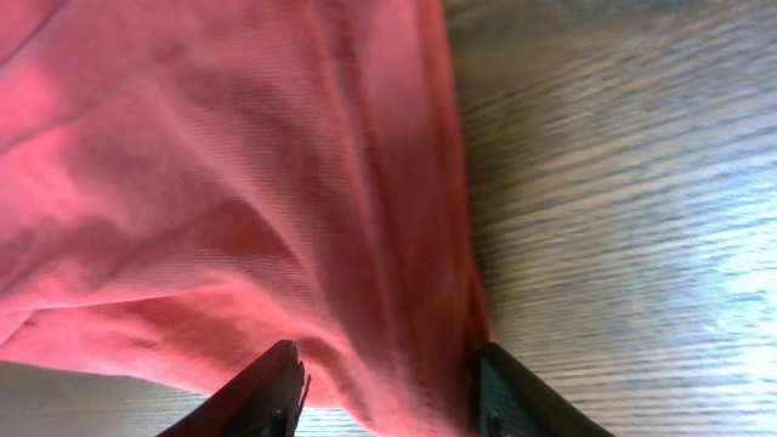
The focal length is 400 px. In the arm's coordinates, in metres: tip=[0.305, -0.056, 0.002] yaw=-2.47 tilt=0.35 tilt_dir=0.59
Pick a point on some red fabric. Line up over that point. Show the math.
Red fabric: at (233, 199)
Where the gripper would land: (393, 342)
Gap right in the picture ≈ -0.050 m
Gap up in the picture ≈ 0.031 m
Picture right, in the arm's axes = (cos(yaw), sin(yaw)) = (cos(-2.47), sin(-2.47)) = (-0.783, -0.622)
Picture up, in the arm's axes = (-sin(yaw), cos(yaw)) = (0.622, -0.783)
Move = gap right × picture right + gap up × picture up = -0.050 × (-0.783, -0.622) + 0.031 × (0.622, -0.783) = (0.058, 0.007) m
Target = tip + move = (0.305, -0.056) + (0.058, 0.007) = (0.363, -0.049) m
Length of the move = √(0.058² + 0.007²) = 0.058 m
Already lined up (within 0.02 m)? 0.058 ≥ 0.02, so no
